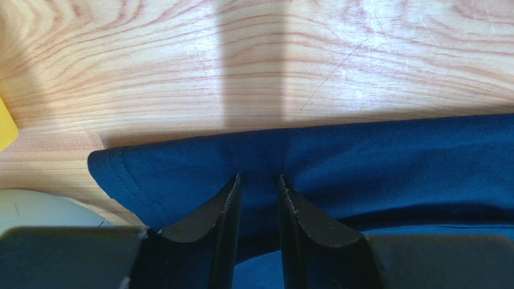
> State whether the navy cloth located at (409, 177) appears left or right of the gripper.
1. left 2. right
2
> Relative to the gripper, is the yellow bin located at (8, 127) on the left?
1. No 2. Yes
2
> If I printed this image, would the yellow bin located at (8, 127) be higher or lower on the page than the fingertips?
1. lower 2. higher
2
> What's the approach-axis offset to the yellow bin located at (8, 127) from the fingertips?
0.4 in
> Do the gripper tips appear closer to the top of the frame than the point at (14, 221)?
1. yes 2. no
1
